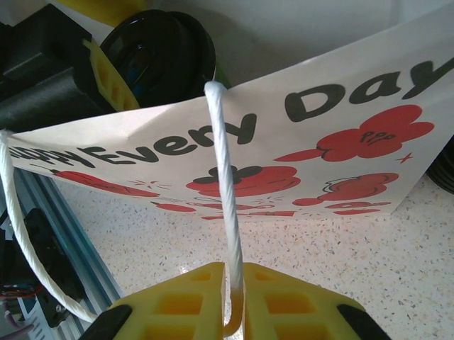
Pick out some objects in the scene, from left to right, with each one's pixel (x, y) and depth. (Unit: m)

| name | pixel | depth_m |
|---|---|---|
| black plastic part | [47, 78] | 0.090 |
| black round object | [163, 57] | 0.153 |
| black plastic part | [173, 84] | 0.152 |
| black plastic part | [206, 65] | 0.158 |
| black plastic part | [433, 173] | 0.241 |

